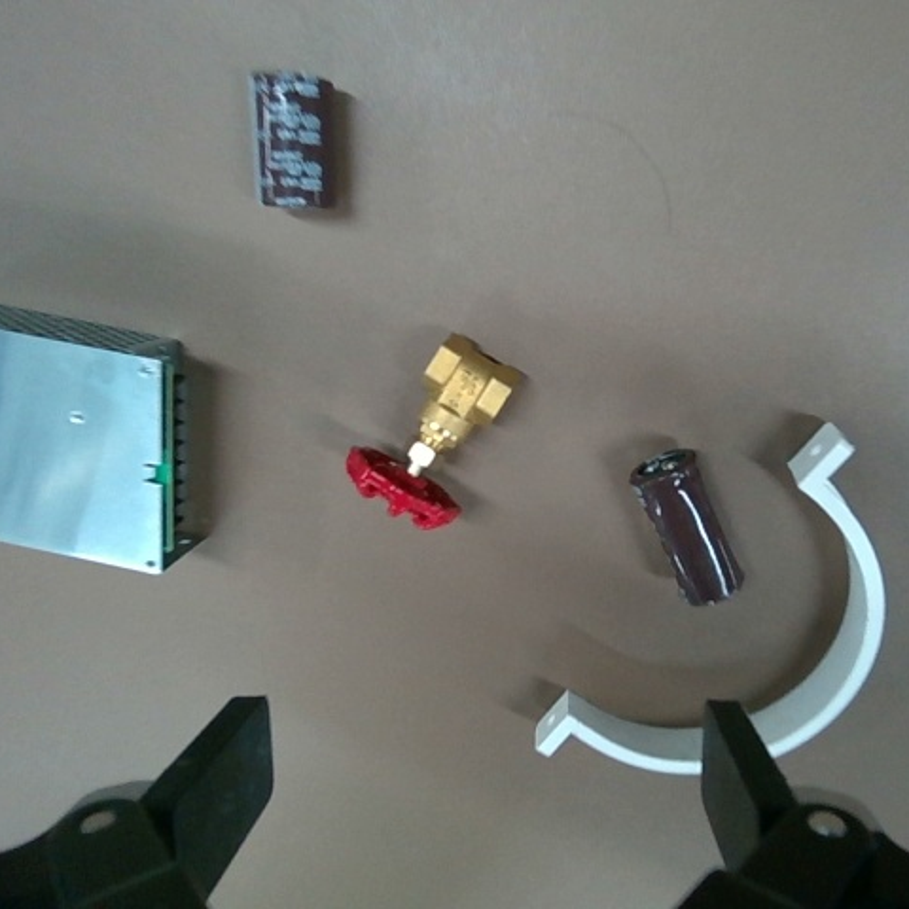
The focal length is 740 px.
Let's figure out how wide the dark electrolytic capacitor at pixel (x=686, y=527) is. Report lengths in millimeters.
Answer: 24 millimeters.
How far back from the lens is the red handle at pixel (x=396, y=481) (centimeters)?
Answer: 29.3 centimeters.
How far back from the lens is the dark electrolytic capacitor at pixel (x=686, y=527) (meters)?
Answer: 0.301 meters.
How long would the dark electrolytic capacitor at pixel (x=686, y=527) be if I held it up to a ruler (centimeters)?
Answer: 6.6 centimeters.
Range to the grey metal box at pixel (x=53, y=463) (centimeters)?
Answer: 30.9 centimeters.
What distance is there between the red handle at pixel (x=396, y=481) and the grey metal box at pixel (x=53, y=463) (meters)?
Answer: 0.150 meters.
